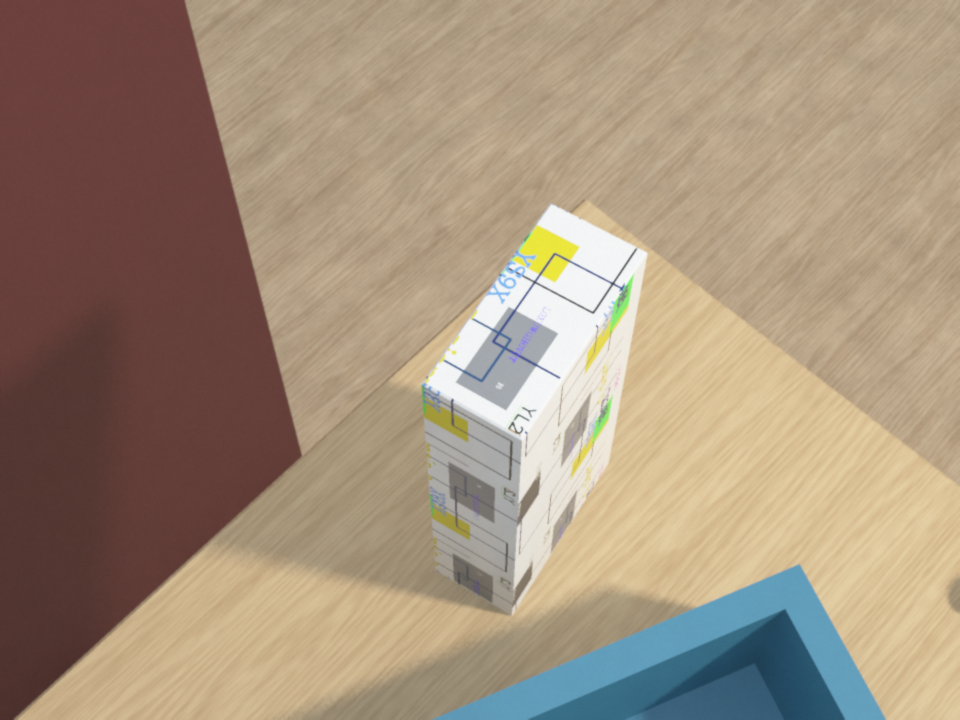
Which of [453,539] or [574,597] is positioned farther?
[574,597]

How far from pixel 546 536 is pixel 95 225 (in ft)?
1.845

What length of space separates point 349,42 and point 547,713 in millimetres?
1478

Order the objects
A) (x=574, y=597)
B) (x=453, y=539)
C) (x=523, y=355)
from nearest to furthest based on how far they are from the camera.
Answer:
(x=523, y=355)
(x=453, y=539)
(x=574, y=597)

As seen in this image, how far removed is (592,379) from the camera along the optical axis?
0.542 m

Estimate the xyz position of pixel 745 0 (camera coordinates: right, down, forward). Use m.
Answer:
(0.345, -0.467, 1.950)

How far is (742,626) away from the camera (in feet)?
1.855

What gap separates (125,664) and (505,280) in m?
0.254

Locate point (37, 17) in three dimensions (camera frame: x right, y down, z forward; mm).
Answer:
(-262, -203, 889)

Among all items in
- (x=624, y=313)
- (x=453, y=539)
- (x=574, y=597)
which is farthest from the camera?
(x=574, y=597)

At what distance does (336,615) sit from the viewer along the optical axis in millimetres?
645

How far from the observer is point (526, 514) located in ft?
1.827

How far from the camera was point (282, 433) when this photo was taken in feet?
5.084

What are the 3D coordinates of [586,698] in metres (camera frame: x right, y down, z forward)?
(0.040, 0.126, 0.560)

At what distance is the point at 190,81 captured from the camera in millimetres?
1044

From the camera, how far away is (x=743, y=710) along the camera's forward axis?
623 millimetres

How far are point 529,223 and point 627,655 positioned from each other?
1260 millimetres

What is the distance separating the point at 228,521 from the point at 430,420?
3.647 feet

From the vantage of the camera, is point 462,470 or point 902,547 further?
point 902,547

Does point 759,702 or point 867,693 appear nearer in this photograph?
point 867,693

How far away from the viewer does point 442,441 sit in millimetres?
525

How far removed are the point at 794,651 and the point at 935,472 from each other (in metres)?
0.144

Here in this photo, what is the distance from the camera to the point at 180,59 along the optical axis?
1019mm
